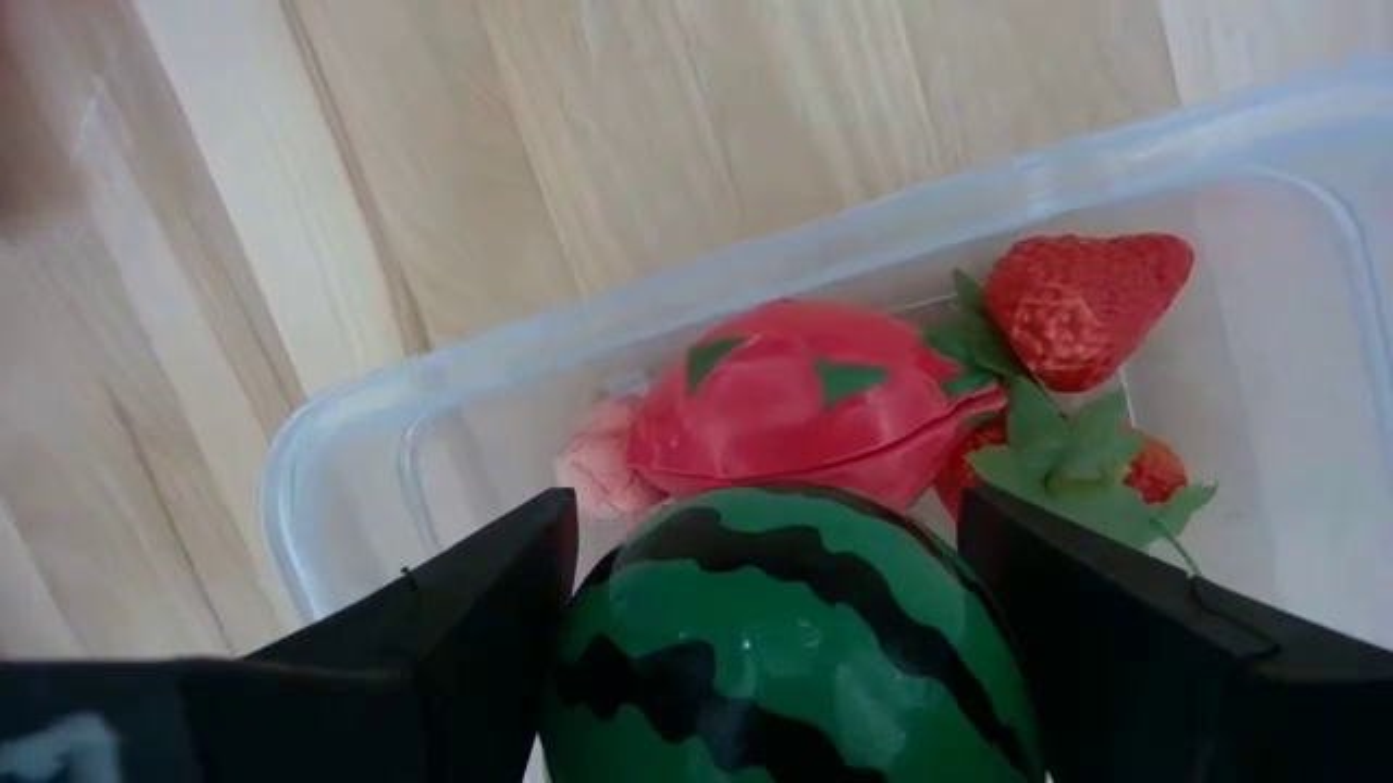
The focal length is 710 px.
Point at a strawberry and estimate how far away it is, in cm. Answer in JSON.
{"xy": [1076, 296], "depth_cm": 12.9}
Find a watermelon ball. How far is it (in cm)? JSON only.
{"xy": [786, 651], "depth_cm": 6.6}
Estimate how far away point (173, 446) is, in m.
0.225
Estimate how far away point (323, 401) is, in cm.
20.8
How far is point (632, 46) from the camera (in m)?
0.165
